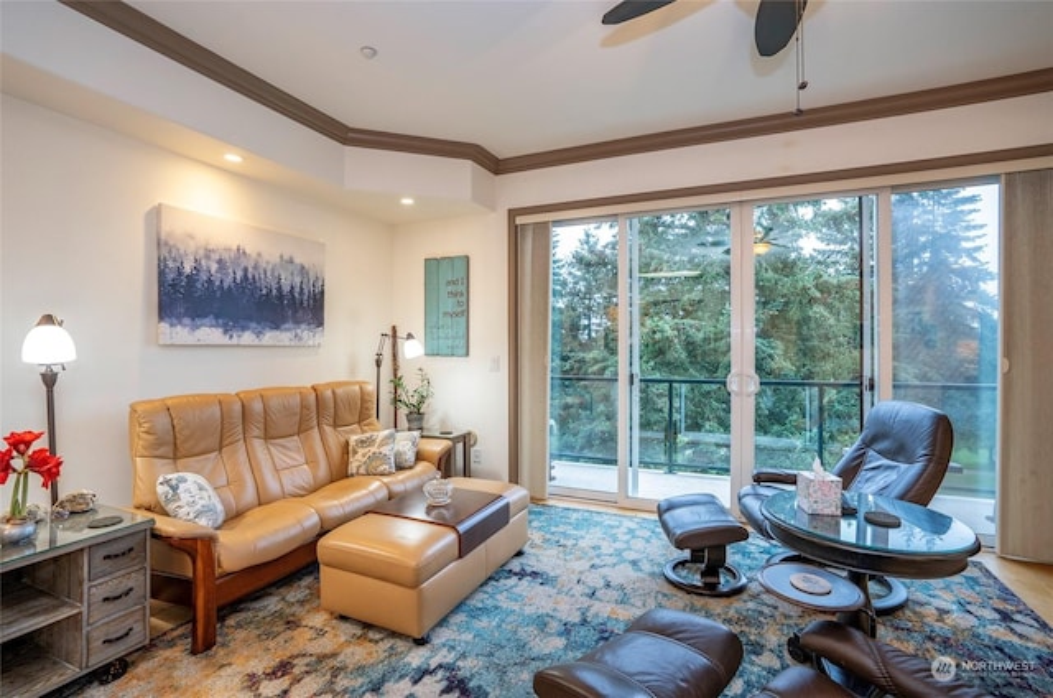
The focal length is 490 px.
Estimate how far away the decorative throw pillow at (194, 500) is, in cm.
252.0
